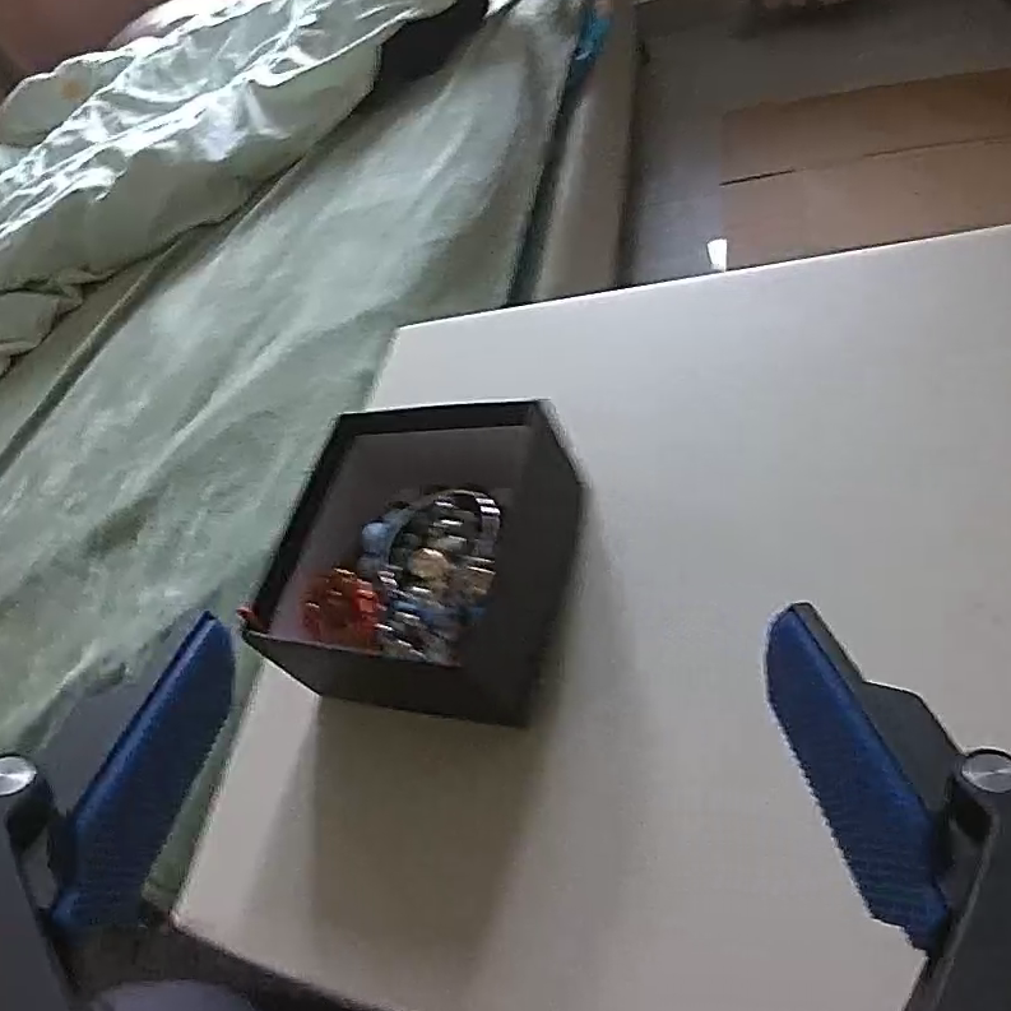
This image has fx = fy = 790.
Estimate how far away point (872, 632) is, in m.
0.24
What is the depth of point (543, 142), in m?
0.82
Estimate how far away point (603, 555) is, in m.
0.32
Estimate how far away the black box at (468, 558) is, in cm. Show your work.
True span ~ 12.1 cm
Edge pixels: (292, 514), (567, 583)
Span in the image = sqrt((567 - 292)**2 + (583 - 514)**2) = 284 px
Depth = focal length * true span / span in the image = 790 * 12.1 / 284 = 33.7 cm
